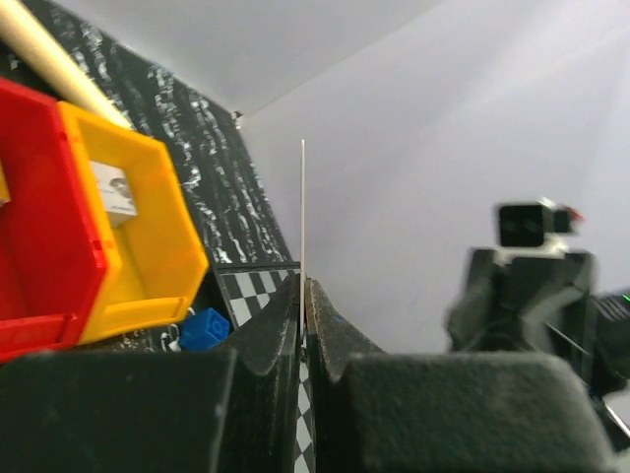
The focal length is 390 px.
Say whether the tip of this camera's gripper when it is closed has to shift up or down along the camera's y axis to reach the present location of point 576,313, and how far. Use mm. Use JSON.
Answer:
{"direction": "down", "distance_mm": 34}

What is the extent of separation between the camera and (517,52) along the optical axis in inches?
28.19

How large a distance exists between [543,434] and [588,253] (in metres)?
0.316

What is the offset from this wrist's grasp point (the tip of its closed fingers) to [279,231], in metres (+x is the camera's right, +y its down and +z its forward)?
(-0.059, -0.036, 0.670)

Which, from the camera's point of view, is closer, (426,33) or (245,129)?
(426,33)

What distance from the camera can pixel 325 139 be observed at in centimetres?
85.1

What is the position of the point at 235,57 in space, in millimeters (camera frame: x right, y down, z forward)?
(-138, -347, 732)

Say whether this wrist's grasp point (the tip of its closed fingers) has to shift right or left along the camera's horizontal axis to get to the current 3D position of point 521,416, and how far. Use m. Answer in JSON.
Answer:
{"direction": "right", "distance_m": 0.019}

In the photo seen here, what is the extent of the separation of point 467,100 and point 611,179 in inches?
11.24

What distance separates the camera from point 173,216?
0.386 metres

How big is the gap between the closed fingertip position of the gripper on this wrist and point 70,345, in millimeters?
212

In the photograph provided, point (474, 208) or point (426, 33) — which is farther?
point (426, 33)

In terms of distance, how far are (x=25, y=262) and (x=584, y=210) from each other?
778 mm

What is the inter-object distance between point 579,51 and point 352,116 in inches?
16.56

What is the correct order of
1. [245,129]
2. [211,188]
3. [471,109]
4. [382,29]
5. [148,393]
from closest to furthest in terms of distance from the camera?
1. [148,393]
2. [211,188]
3. [471,109]
4. [382,29]
5. [245,129]

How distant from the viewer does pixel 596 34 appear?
0.666m

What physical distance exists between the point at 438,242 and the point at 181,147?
49.8cm

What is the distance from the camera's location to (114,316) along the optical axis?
0.296m

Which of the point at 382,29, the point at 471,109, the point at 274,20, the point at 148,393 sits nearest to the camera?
the point at 148,393

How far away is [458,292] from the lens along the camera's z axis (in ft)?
2.380

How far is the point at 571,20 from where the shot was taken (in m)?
0.683

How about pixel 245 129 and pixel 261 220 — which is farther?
pixel 245 129

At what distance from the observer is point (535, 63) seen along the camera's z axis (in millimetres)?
702

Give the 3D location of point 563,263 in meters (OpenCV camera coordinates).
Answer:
(0.191, 0.018, 0.285)

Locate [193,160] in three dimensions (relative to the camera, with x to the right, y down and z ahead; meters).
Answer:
(-0.183, -0.127, 0.616)

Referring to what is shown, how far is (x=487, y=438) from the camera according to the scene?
30mm

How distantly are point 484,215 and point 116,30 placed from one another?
2.256ft
